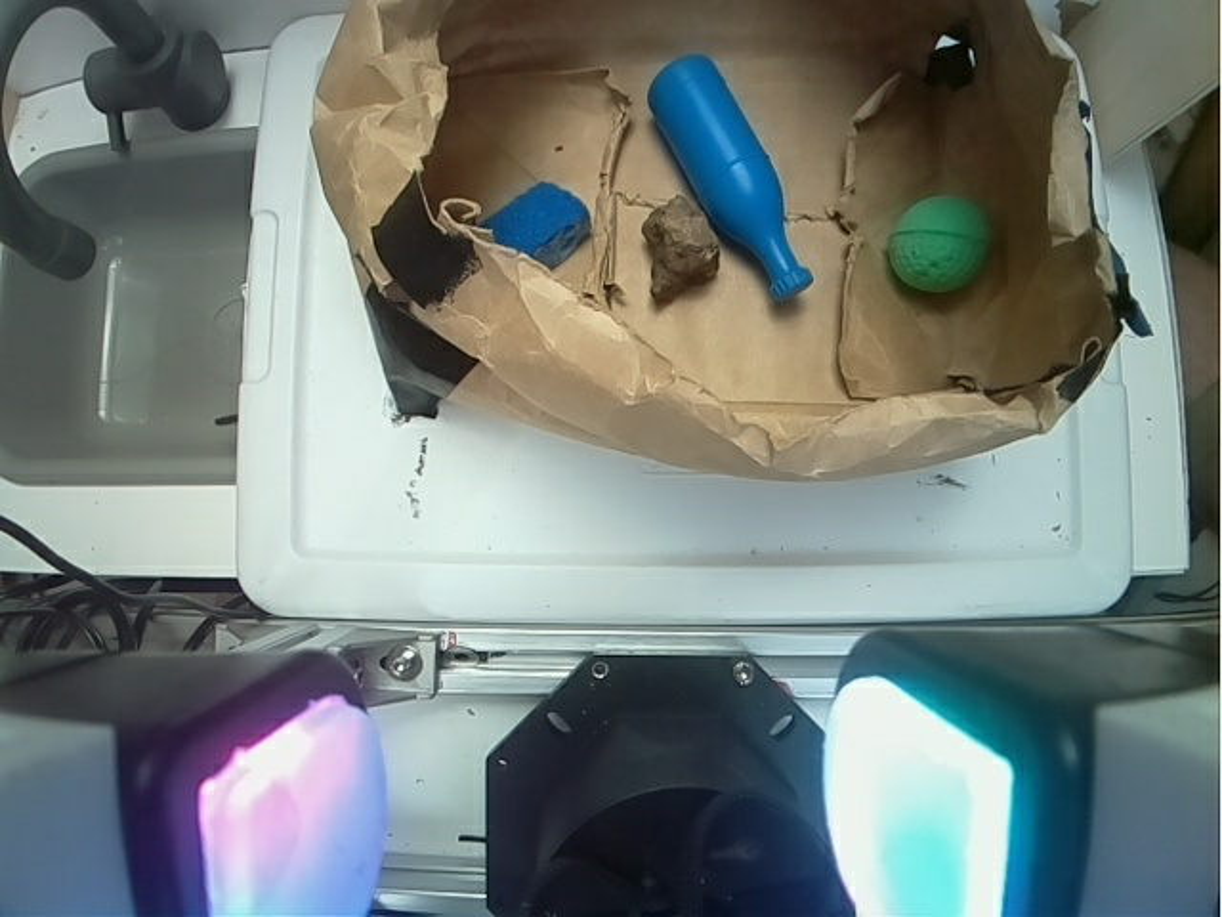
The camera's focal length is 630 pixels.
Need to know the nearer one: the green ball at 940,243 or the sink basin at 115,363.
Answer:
green ball
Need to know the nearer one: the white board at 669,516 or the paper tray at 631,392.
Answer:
paper tray
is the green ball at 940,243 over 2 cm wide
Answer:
Yep.
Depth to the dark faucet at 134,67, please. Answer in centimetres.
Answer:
27.5
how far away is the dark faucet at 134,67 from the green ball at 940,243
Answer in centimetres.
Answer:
37.3
